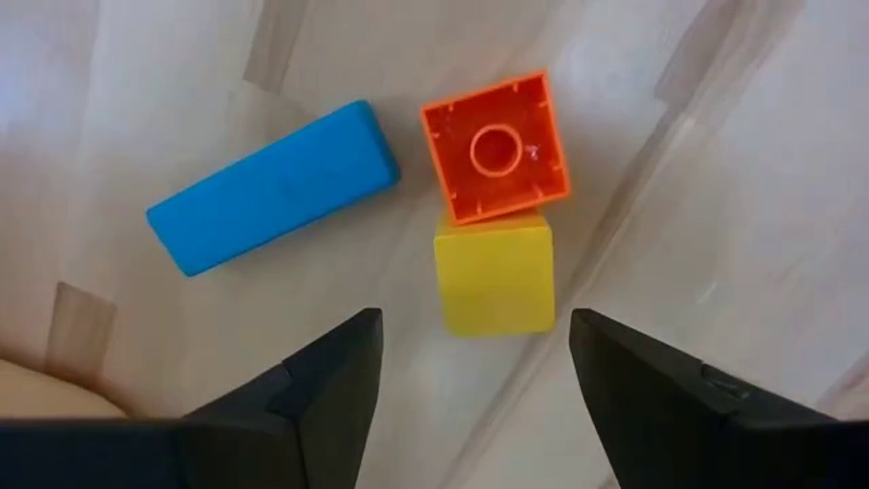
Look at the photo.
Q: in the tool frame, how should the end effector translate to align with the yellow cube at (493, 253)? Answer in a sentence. It needs 0.4 centimeters to the right and 1.6 centimeters up.
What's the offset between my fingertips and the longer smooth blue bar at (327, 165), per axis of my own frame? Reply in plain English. About 4.1 centimeters to the left, 3.6 centimeters up and 2.6 centimeters forward.
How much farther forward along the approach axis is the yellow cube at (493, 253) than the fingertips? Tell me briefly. About 0.8 centimeters, forward only.
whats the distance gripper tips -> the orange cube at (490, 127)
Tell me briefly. Looks like 4.9 centimeters.
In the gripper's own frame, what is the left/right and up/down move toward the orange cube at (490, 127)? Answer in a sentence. To line the gripper up with the orange cube at (490, 127) in its own frame, it should move 0.3 centimeters to the right and 4.7 centimeters up.
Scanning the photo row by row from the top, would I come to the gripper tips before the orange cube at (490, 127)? No.
